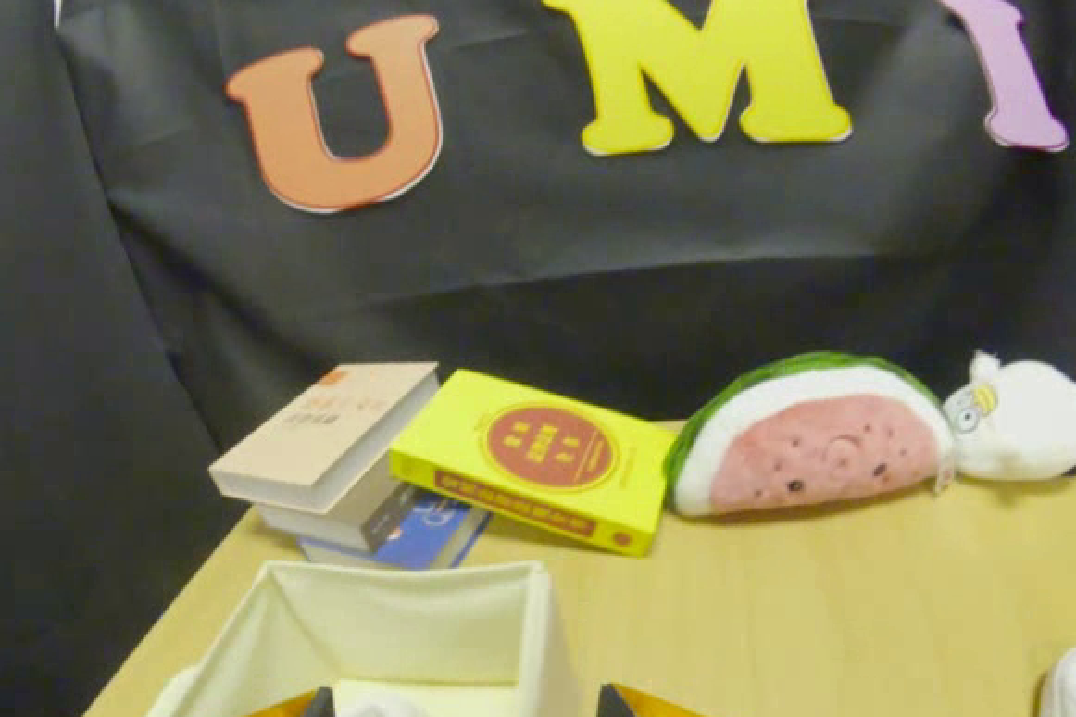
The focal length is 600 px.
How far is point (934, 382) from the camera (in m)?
0.68
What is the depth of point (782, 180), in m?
0.61
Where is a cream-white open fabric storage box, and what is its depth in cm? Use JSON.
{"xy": [460, 628], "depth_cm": 36.3}
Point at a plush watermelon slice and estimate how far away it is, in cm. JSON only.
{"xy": [810, 436], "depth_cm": 47.9}
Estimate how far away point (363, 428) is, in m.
0.63
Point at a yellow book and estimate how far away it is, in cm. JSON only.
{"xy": [539, 460], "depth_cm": 56.7}
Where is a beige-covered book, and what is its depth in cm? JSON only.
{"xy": [326, 428], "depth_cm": 65.0}
